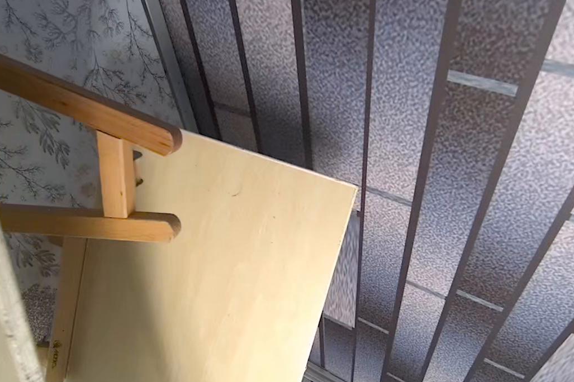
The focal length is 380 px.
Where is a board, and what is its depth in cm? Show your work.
Position in the image: (199, 311)
Opposite edges: (81, 280), (310, 348)
Apparent span = sqrt((310 - 81)^2 + (348 - 280)^2) = 239 px
Actual span: about 29.3 cm
Depth = focal length * actual span / apparent span = 380 * 29.3 / 239 = 46.6 cm
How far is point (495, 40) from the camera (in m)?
0.354
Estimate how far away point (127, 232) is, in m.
0.287
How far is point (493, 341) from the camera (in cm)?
65.2
